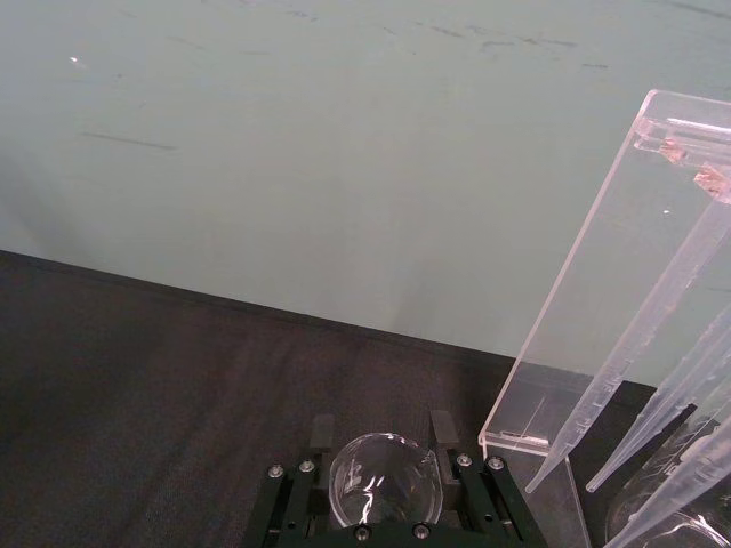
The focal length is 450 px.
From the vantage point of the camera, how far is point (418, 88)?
46.4 centimetres

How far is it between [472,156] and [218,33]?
0.978 ft

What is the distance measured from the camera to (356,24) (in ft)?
1.433

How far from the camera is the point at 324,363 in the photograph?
0.281 meters

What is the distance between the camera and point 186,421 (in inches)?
9.31

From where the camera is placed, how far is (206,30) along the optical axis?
463 millimetres

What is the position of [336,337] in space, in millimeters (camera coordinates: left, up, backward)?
(18, -41, -299)

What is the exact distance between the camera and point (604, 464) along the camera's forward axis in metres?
0.250

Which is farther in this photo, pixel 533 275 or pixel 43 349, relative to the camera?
pixel 533 275

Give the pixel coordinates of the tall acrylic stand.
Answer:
(594, 297)

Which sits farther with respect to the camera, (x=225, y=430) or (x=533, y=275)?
(x=533, y=275)

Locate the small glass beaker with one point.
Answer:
[387,483]

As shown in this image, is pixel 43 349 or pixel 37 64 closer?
pixel 43 349

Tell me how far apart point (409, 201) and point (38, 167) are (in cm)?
49.5

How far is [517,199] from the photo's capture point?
1.706ft

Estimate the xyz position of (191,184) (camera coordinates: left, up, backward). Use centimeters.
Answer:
(22.2, 11.7, -58.0)

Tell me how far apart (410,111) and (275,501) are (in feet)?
1.427

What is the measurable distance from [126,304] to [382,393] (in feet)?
0.584

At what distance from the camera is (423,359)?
295 mm
